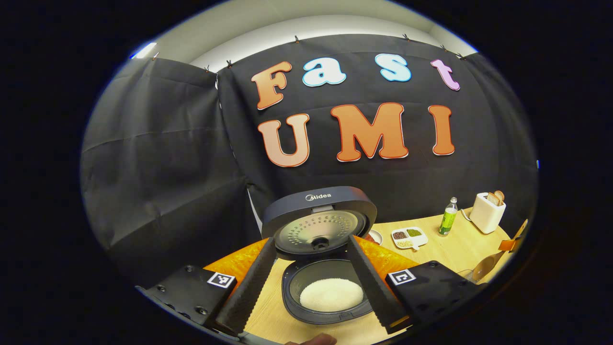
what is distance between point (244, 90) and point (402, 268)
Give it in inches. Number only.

45.3

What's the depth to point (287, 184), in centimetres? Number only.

88.7

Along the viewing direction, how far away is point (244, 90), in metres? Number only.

0.824

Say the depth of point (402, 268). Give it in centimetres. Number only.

7.1

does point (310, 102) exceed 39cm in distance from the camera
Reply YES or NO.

YES

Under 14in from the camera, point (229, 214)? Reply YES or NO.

NO

